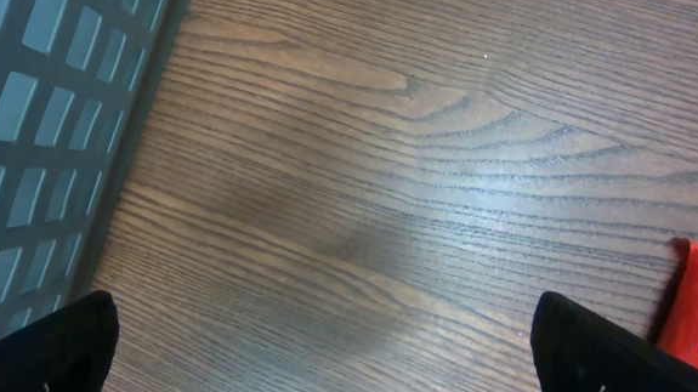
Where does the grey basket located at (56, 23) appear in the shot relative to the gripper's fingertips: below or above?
Above

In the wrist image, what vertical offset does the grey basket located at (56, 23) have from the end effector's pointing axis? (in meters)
Up 0.06 m

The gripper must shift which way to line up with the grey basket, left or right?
Left

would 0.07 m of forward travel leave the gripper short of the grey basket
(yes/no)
Yes

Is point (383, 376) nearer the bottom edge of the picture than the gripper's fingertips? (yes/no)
Yes

